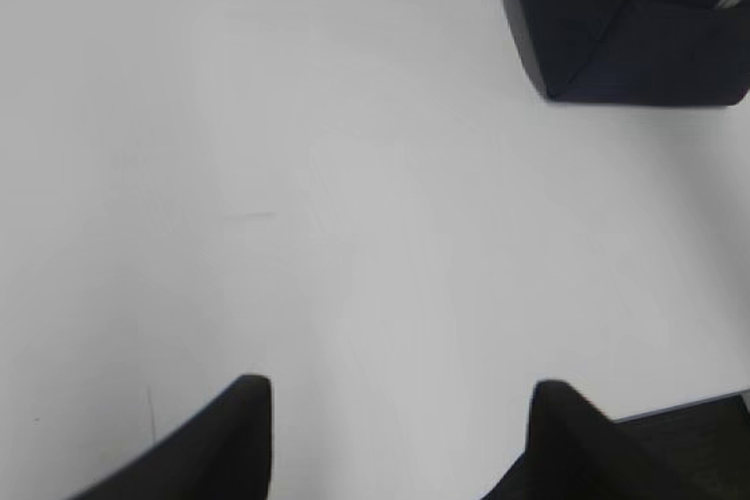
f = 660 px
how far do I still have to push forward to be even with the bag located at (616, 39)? 0.302 m.
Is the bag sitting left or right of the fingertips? Right.
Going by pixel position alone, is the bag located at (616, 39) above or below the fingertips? Above.
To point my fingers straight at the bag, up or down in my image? Up.
